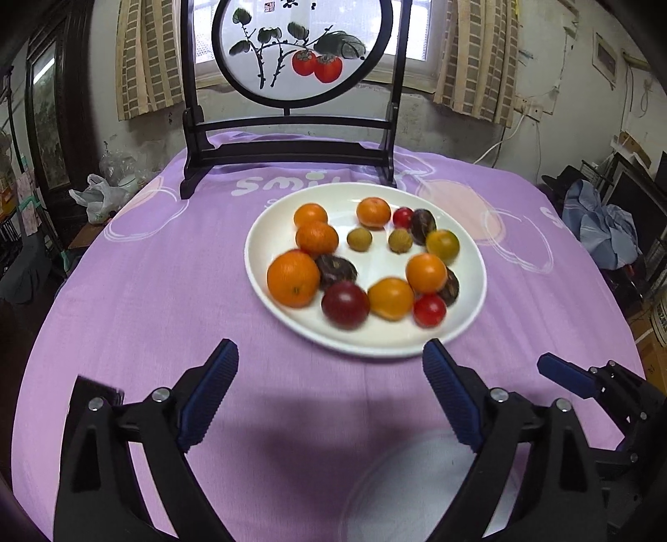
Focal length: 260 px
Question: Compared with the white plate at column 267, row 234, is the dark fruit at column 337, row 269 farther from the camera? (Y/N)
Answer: N.

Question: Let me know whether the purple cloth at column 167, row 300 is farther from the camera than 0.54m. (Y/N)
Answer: N.

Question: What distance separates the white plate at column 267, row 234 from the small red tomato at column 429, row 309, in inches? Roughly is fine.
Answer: 7in.

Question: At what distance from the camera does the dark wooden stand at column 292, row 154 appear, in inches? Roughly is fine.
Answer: 16in.

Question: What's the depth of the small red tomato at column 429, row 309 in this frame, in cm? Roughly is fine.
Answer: 20cm.

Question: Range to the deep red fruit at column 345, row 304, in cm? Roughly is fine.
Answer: 20cm.

